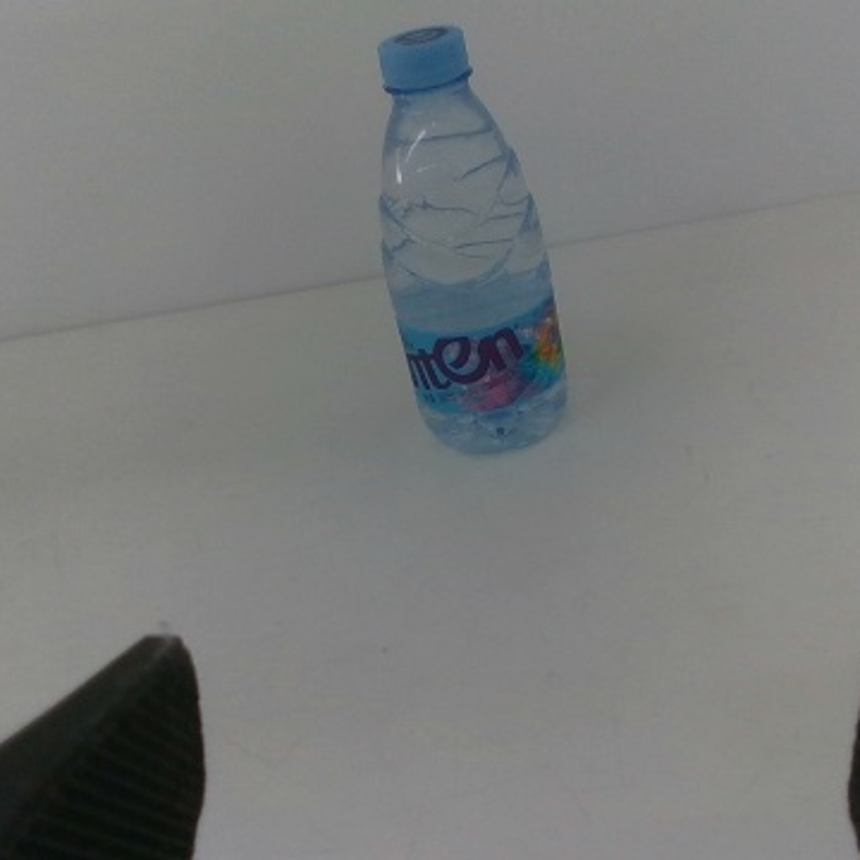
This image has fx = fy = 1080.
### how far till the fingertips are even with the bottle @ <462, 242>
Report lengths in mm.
Still 307 millimetres.

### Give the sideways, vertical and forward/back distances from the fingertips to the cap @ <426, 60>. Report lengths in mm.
23 millimetres to the left, 60 millimetres up and 301 millimetres forward, relative to the hand.

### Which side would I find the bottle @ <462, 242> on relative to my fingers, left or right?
For the bottle @ <462, 242>, it's left.

